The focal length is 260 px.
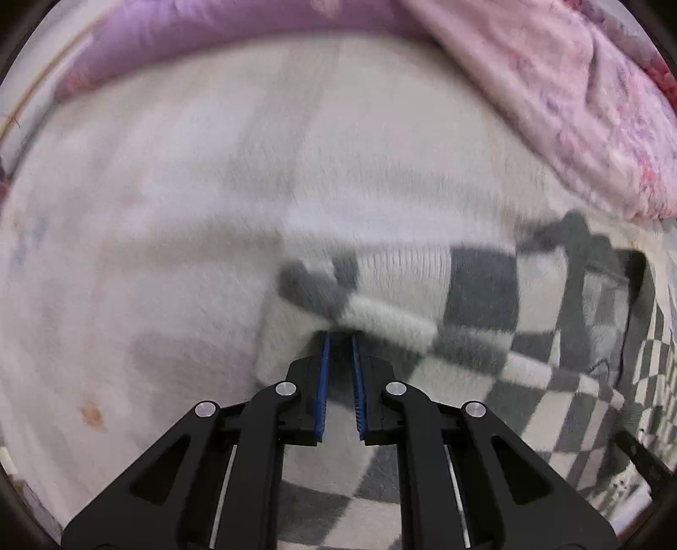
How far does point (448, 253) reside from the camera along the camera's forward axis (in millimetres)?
140

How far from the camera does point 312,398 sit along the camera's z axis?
2.87 inches

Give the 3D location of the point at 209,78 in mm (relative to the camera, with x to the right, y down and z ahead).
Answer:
(-139, -207, 192)

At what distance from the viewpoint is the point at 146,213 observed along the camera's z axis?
0.520ft

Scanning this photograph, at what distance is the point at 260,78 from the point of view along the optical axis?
7.45 inches

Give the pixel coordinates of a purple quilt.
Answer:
(203,38)

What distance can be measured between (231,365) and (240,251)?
0.228ft

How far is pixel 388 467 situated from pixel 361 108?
0.251 metres

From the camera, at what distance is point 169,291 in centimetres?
14.6

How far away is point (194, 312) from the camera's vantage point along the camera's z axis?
0.472 ft

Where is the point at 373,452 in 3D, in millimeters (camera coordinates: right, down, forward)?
(18, 97, 115)

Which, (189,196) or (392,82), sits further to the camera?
(392,82)

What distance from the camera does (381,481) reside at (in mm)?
109

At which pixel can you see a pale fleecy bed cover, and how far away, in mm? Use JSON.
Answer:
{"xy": [177, 211], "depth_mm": 159}

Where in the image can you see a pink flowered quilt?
(583, 110)

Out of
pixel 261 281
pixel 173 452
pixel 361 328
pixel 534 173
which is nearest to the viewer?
pixel 173 452

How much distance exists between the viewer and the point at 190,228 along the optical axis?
0.511 ft

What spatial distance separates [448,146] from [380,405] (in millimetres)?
189

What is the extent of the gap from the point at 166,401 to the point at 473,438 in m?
0.177
